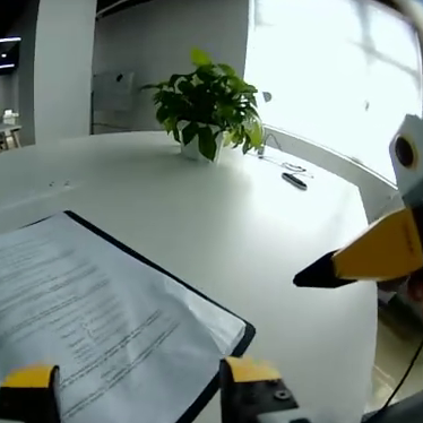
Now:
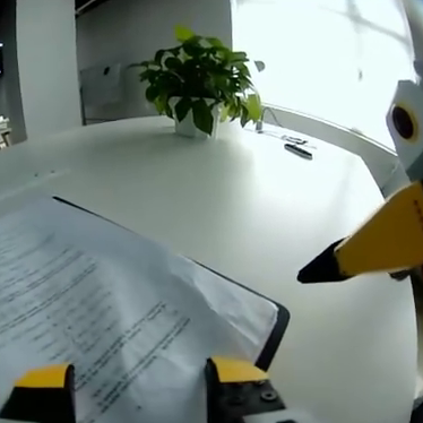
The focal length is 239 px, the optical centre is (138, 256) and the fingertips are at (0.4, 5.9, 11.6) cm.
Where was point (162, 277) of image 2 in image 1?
[160, 294]
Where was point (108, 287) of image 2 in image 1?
[118, 297]
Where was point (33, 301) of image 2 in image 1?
[55, 300]
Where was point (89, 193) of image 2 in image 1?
[100, 208]
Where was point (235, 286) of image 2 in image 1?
[214, 306]
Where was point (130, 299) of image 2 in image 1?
[135, 307]
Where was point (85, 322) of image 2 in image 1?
[100, 322]
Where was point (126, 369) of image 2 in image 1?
[130, 359]
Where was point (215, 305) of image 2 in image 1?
[199, 317]
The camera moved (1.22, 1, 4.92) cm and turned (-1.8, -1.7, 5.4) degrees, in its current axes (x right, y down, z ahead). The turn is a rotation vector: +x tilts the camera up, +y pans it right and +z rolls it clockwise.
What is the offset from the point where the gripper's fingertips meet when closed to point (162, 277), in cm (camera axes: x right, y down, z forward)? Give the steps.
Same point in image 1: (160, 294)
Lens distortion: small
With the camera's turn undone = (160, 294) rotated by (1.8, 1.7, -5.4) degrees = (170, 284)
Parallax in x = 170 - 162 = 8 px, too small to triangulate
Estimated depth ≈ 17.2 cm
Right of the camera = (x - centre x) · depth / focal length = (162 - 138) · 17.2 / 239 = 1.7 cm
Down from the camera = (y - centre y) · depth / focal length = (277 - 256) · 17.2 / 239 = 1.5 cm
From the fingertips = (right, down, depth) - fingertips = (1.7, 1.5, 17.2) - (0.4, 5.9, 11.6) = (1.3, -4.4, 5.6) cm
Between the fingers? no
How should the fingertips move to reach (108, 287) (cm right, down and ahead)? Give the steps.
Same point in image 1: (118, 297)
Lens distortion: small
With the camera's turn undone = (118, 297) rotated by (1.8, 1.7, -5.4) degrees = (129, 291)
Parallax in x = 129 - 108 = 21 px
Pixels from centre = 129 - 138 = -9 px
Depth = (focal length · move right - pixels from centre · move ahead) / parallax = (239 · 1.22 - (-9) · 4.92) / 21 = (291.58 - (-44.28)) / 21 = 335.86 / 21 = 16.0 cm
Right of the camera = (x - centre x) · depth / focal length = (108 - 138) · 16.0 / 239 = -2.0 cm
Down from the camera = (y - centre y) · depth / focal length = (287 - 256) · 16.0 / 239 = 2.1 cm
From the fingertips = (right, down, depth) - fingertips = (-2.0, 2.1, 16.0) - (0.4, 5.9, 11.6) = (-2.4, -3.8, 4.4) cm
Between the fingers? no
